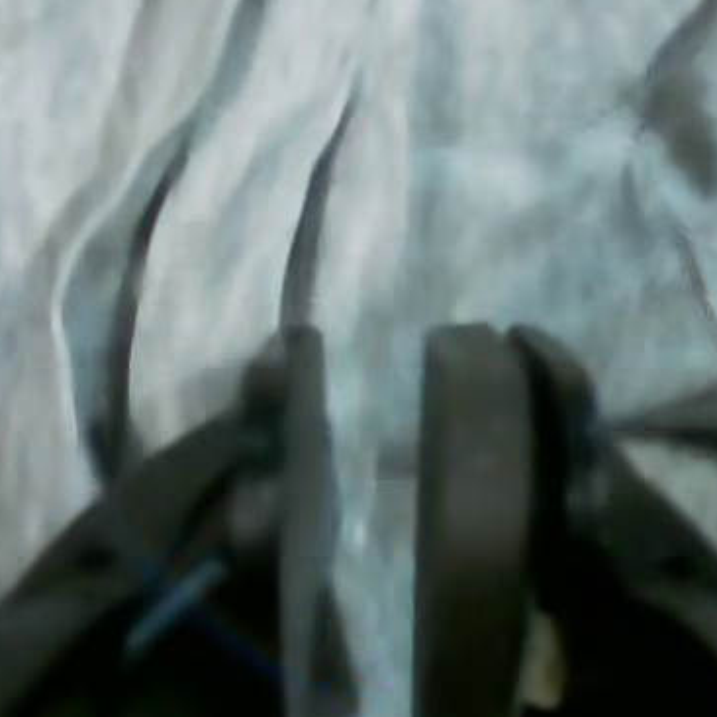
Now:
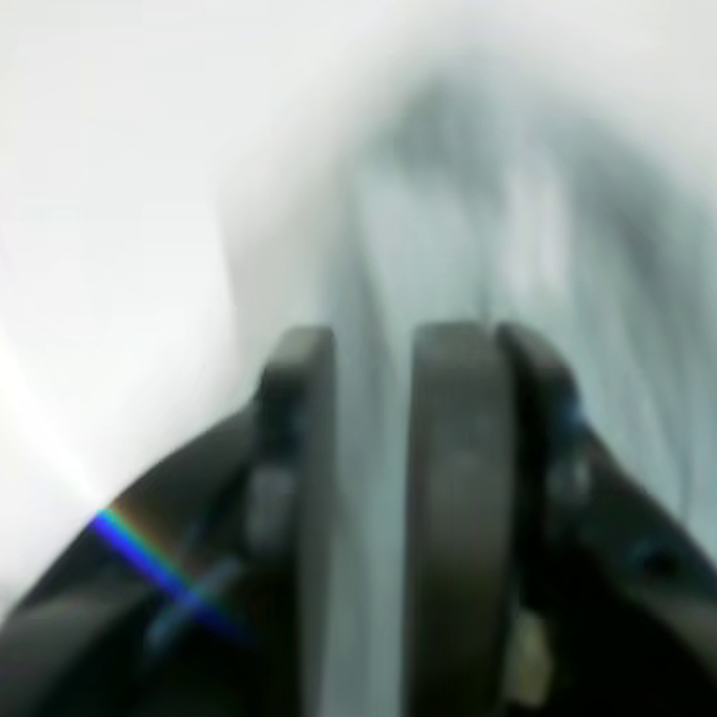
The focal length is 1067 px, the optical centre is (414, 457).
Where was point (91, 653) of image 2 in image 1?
on the gripper
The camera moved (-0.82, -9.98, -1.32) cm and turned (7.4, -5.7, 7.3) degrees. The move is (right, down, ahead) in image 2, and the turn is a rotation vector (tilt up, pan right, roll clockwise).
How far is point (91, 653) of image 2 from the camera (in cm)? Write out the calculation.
In image 1: it moves with the camera, so can't triangulate
Estimated depth ≈ 7.5 cm
